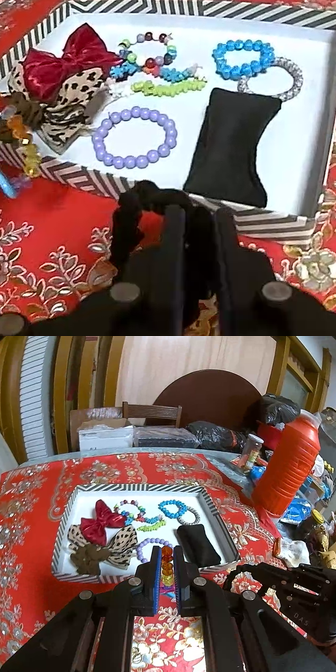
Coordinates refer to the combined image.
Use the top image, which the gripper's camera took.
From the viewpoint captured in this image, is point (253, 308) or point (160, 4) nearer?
point (253, 308)

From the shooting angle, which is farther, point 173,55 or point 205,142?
point 173,55

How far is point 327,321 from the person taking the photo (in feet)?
0.23

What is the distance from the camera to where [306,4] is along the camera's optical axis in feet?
1.29

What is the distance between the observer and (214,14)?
0.36 metres

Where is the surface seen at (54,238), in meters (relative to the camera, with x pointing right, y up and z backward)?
(-0.081, -0.052, -0.256)

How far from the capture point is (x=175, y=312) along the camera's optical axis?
79mm

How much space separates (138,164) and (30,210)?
9.3 centimetres

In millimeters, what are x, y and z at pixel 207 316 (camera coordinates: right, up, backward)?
(21, -86, -204)

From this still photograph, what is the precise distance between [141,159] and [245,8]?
193mm

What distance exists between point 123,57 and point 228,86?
10.9 cm

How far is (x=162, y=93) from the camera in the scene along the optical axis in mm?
327

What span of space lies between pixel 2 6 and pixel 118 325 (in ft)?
2.18

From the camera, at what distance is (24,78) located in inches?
13.51

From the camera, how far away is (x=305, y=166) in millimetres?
251

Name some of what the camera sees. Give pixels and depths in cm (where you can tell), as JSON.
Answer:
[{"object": "striped tray", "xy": [209, 6], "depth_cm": 35.9}, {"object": "black hair tie", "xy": [130, 224]}, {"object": "blue bead bracelet", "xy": [243, 61]}, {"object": "purple bead bracelet", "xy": [135, 138]}, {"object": "black pouch", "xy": [234, 141], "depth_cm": 23.2}]

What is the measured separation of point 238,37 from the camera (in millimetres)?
363

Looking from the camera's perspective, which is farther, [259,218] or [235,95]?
[235,95]
